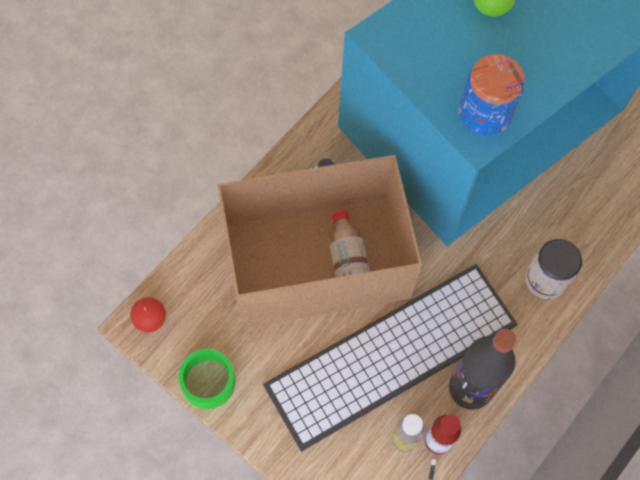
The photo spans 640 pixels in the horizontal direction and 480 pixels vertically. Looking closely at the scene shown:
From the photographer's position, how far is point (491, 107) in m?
1.39

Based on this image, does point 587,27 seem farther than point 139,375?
No

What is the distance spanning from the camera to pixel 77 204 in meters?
2.59

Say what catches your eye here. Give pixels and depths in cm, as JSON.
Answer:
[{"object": "bottle", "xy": [407, 433], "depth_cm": 149.6}]

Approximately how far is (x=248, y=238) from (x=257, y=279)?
0.262 ft

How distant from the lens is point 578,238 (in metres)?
1.75

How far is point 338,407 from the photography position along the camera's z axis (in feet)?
5.28

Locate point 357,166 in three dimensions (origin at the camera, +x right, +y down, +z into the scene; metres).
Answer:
(0.063, -0.123, 1.618)

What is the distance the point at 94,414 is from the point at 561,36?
1472 millimetres

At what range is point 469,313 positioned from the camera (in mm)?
1675

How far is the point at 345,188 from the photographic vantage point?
169.2 centimetres

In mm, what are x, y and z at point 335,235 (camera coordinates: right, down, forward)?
(27, -8, 1680)

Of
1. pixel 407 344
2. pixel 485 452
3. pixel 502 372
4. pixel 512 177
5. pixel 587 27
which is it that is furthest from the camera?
pixel 485 452

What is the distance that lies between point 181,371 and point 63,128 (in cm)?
129.3

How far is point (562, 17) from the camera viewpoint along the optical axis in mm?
1550

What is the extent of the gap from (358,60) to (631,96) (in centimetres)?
57.0

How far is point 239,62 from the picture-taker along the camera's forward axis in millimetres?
2762

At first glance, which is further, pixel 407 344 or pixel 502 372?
pixel 407 344
